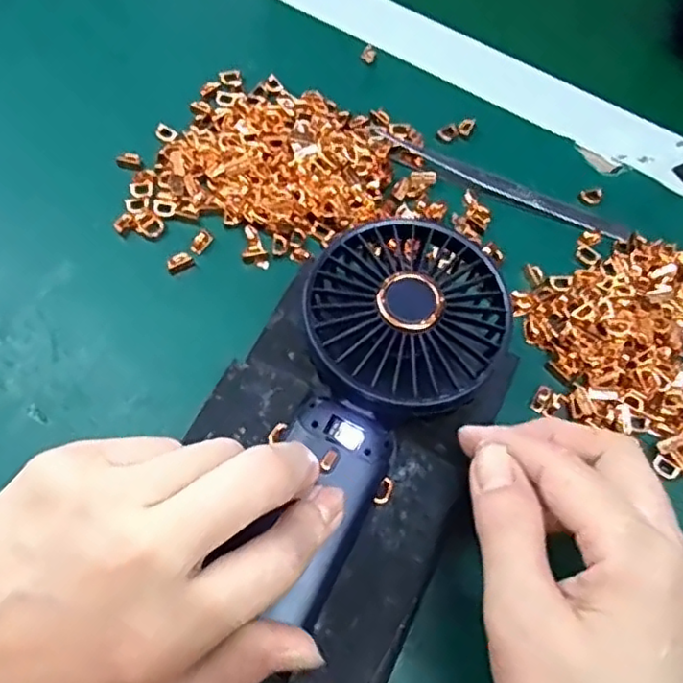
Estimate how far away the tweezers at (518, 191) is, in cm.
36.4
